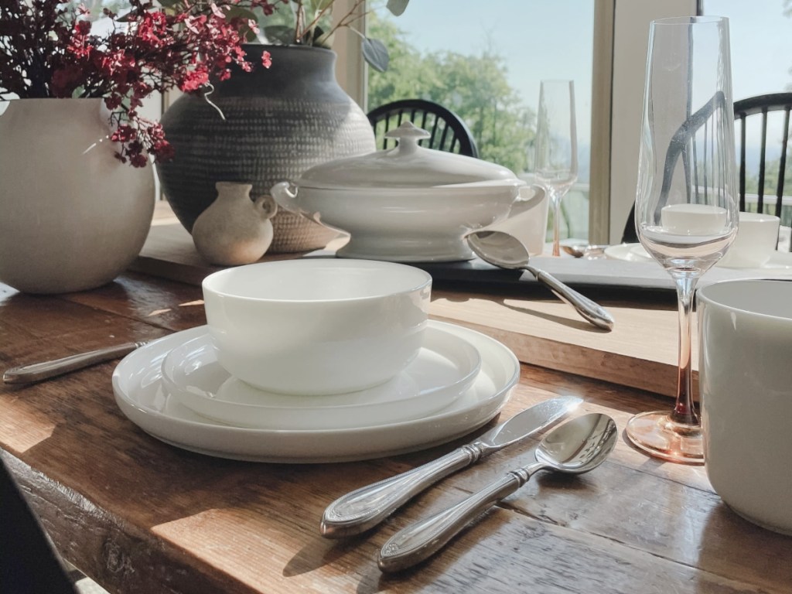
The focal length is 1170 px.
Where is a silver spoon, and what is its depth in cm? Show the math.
Pixel: (551, 455)
Endpoints: (380, 564), (612, 422)
Size in pixels = sqrt((612 - 380)^2 + (564 - 422)^2) = 272 px
Actual size: about 14.7 cm
Distance = focal length * actual size / size in pixels = 1170 * 14.7 / 272 = 63.2 cm
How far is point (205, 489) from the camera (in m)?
0.65
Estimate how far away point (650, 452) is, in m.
0.70
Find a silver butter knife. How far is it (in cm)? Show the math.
Pixel: (431, 472)
Endpoints: (320, 529), (579, 398)
Size in pixels = sqrt((579 - 320)^2 + (529 - 398)^2) = 290 px
Actual size: about 15.6 cm
Distance = focal length * actual size / size in pixels = 1170 * 15.6 / 290 = 62.9 cm
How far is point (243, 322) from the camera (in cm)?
70.2
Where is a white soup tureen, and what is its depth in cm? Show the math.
Pixel: (404, 200)
Endpoints: (274, 198), (517, 198)
Size in pixels = 517 - 274 = 243 px
Actual size: about 24.4 cm
Distance = focal length * actual size / size in pixels = 1170 * 24.4 / 243 = 117.5 cm
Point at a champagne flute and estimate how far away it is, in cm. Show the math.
Pixel: (684, 194)
Endpoints: (674, 460), (693, 17)
Size in pixels = sqrt((693 - 674)^2 + (460 - 17)^2) = 443 px
Actual size: about 26.4 cm
Distance = focal length * actual size / size in pixels = 1170 * 26.4 / 443 = 69.7 cm
